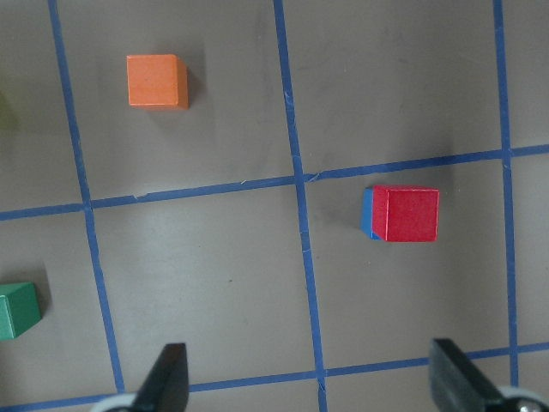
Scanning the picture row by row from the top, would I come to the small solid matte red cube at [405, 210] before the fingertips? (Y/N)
Y.
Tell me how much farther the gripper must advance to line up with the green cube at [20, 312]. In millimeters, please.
That'd be 271 millimeters.
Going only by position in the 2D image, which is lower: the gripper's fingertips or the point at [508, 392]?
In the 2D image, the point at [508, 392] appears lower than the gripper's fingertips.
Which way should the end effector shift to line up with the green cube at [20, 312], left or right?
Should be left.
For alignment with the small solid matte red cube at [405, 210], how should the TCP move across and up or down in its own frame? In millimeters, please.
To center the small solid matte red cube at [405, 210] on the tool axis, the gripper moves 106 millimeters to the right and 30 millimeters up.
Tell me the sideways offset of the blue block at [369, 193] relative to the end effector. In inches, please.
Approximately 3.5 inches to the right.
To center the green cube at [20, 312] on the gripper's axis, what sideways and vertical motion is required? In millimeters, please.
To line the gripper up with the green cube at [20, 312] in its own frame, it should move 297 millimeters to the left and 92 millimeters down.
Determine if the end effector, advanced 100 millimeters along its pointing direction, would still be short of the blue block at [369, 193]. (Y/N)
Y.
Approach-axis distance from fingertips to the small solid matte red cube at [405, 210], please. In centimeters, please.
Looks like 21.1 centimeters.
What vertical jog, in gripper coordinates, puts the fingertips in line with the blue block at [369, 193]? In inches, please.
The gripper's vertical error to the blue block at [369, 193], expressed in its own frame, is 1.6 inches up.
